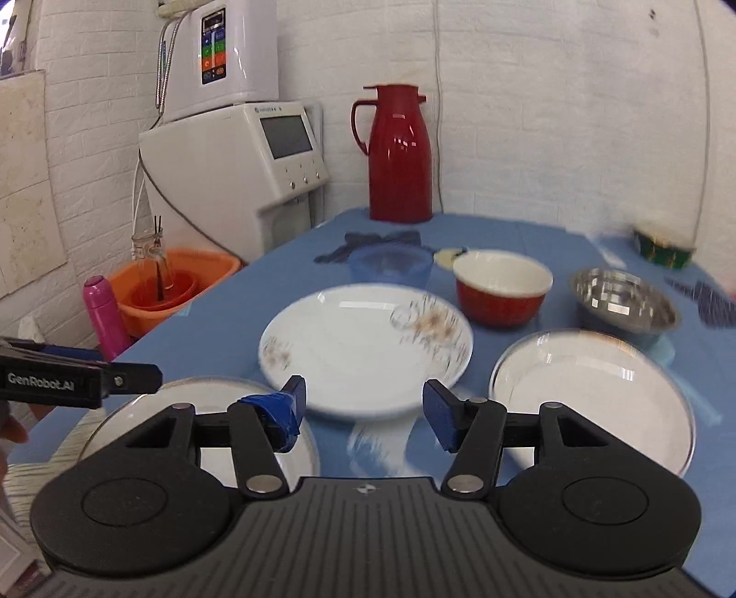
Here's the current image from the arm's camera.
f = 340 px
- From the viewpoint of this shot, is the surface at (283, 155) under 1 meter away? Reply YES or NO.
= YES
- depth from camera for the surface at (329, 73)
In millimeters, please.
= 705
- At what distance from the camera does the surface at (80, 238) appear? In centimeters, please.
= 66.3
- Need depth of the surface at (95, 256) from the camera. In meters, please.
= 0.720
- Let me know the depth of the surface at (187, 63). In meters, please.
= 0.570
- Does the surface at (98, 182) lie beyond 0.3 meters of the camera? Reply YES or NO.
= YES
